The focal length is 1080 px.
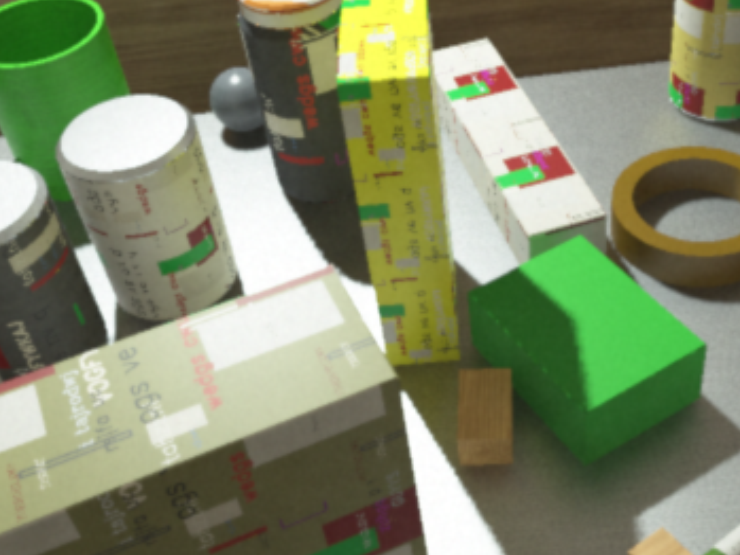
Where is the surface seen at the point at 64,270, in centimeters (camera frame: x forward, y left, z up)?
(57.5, 15.8, 0.4)

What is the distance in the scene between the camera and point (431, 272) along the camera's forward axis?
1.766 ft

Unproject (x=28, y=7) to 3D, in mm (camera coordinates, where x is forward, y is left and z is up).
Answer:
(723, 219, 174)

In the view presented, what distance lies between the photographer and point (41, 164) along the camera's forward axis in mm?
713

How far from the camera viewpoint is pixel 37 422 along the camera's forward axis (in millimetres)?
322

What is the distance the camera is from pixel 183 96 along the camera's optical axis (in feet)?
3.016

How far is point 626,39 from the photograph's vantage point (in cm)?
89.0

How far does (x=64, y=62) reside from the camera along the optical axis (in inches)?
26.29

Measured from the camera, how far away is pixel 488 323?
0.554 meters

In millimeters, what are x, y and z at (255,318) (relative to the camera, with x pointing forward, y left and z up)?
(341, 36, -13)

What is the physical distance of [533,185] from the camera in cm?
62.3

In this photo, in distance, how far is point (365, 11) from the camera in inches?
19.86

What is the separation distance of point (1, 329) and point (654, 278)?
0.354 m
